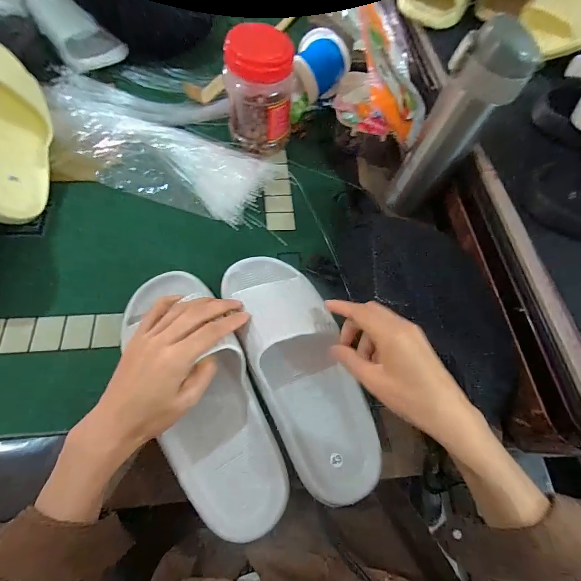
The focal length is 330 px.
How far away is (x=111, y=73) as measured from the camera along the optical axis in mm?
571

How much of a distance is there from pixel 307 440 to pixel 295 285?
0.16m

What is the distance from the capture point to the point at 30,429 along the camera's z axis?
334 mm

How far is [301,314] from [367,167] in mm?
297

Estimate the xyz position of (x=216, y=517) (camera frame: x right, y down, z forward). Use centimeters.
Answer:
(-6.5, 19.9, 28.7)

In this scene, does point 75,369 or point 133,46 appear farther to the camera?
point 133,46

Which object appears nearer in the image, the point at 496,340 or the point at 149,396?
the point at 149,396

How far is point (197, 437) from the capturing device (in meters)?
0.31

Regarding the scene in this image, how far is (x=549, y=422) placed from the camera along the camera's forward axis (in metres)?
0.31

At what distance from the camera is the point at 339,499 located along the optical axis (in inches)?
12.05

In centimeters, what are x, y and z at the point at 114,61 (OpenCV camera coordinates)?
(-30.7, -40.1, 57.2)

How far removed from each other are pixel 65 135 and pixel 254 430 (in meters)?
0.47

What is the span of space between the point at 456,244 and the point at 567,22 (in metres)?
0.33

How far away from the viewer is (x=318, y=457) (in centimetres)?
32.1

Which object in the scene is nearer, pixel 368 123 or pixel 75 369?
pixel 75 369

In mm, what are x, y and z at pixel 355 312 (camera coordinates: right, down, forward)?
(61, 20, 308)

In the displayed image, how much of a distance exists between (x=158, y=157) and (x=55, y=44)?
291 mm

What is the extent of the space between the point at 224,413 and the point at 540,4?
0.67 metres

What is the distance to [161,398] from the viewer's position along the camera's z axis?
0.27 m

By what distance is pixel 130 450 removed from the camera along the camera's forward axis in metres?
0.26

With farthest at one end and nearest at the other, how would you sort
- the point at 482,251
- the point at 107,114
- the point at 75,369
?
the point at 107,114
the point at 482,251
the point at 75,369

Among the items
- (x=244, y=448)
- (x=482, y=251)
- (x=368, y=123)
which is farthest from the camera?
(x=368, y=123)

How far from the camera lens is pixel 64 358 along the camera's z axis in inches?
13.96
